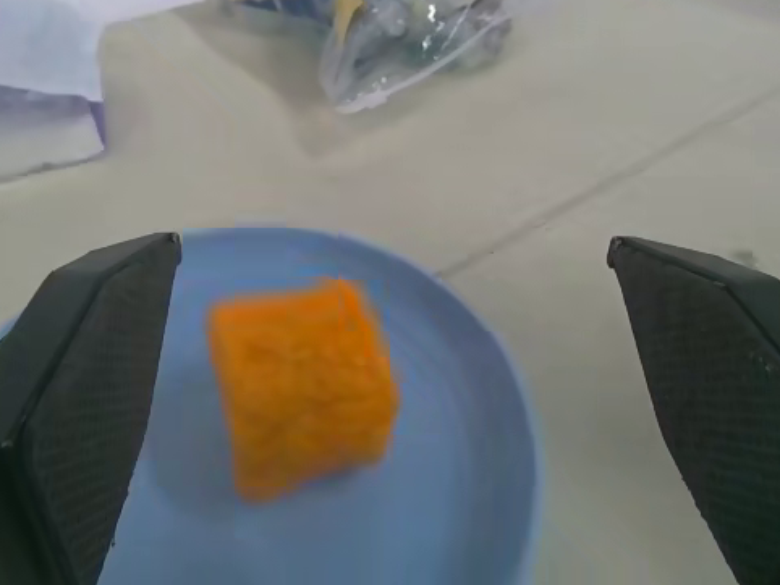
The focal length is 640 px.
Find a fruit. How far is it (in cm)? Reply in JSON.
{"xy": [303, 380], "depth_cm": 18.9}
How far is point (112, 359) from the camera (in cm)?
7.4
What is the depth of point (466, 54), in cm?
45.2
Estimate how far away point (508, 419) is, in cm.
21.3
